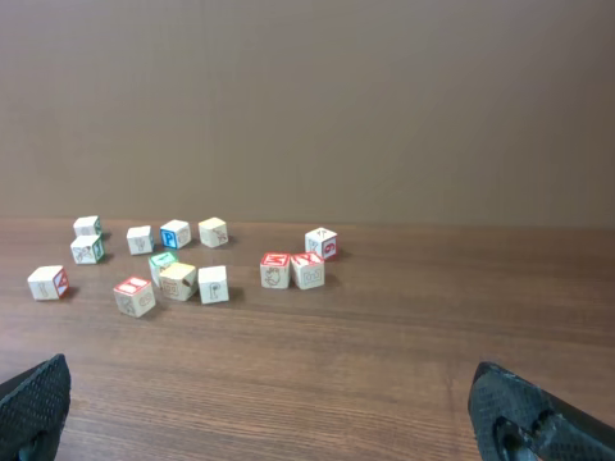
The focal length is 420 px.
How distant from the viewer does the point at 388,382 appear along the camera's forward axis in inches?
13.56

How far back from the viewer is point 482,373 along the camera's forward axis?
95 millimetres

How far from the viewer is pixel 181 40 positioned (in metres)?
0.552

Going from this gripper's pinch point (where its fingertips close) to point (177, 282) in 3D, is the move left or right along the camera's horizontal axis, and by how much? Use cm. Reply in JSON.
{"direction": "left", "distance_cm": 13.5}

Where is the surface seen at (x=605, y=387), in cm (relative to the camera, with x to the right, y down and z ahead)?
(22.9, 12.1, 33.9)

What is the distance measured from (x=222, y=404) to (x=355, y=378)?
0.363 feet

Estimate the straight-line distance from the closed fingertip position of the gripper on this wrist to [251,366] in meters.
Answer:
0.284

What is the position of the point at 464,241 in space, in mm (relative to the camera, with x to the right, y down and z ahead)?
(208, 15, 573)

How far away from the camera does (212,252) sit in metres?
0.561

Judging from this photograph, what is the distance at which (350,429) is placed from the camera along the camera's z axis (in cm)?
30.4

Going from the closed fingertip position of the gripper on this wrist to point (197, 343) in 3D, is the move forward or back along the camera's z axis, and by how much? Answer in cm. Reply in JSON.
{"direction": "forward", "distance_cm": 29.6}

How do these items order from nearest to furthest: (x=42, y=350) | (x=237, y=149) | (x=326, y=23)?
(x=42, y=350)
(x=326, y=23)
(x=237, y=149)

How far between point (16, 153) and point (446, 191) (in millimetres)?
694

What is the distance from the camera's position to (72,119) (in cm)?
61.9

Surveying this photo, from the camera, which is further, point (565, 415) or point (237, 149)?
point (237, 149)

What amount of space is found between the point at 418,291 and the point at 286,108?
302mm

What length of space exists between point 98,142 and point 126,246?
0.602 feet

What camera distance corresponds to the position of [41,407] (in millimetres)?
79

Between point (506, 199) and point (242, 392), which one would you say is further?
point (506, 199)

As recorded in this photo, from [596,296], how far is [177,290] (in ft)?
1.441

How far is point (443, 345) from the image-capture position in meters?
0.384

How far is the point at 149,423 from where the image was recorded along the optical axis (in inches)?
12.14

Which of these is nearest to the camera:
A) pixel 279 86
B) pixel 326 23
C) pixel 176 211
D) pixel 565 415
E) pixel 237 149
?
pixel 565 415

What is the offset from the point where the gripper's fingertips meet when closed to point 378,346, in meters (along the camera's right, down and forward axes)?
(0.073, 0.071, 0.290)

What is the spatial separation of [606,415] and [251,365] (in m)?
0.267

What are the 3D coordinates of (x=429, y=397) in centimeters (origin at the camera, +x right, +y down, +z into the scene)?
(9.4, 13.0, 33.1)

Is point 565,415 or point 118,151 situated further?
point 118,151
